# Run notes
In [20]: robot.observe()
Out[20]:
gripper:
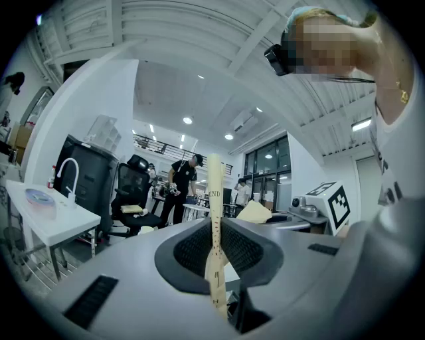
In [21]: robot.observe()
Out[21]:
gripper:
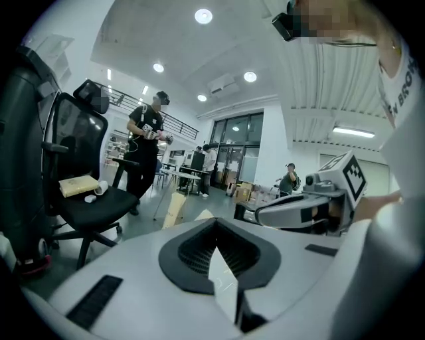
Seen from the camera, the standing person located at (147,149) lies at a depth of 3.8 ft.
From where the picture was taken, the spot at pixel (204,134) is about 20.3 ft away.
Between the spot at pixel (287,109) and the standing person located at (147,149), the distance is 8.6 ft.
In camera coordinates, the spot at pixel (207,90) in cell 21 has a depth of 15.0 ft.
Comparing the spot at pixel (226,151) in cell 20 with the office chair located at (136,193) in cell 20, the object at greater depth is the spot at pixel (226,151) in cell 20.
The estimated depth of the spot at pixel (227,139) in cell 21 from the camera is 18.4 ft.
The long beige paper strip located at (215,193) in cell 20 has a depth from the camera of 0.4 ft.
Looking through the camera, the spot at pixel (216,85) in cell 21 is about 13.1 ft away.
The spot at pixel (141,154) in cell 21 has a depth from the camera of 3.7 ft.
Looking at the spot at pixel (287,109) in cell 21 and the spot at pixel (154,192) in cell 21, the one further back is the spot at pixel (154,192) in cell 21.
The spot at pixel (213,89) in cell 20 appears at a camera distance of 12.8 ft.
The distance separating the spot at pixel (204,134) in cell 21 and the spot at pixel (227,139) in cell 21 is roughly 5.1 ft.
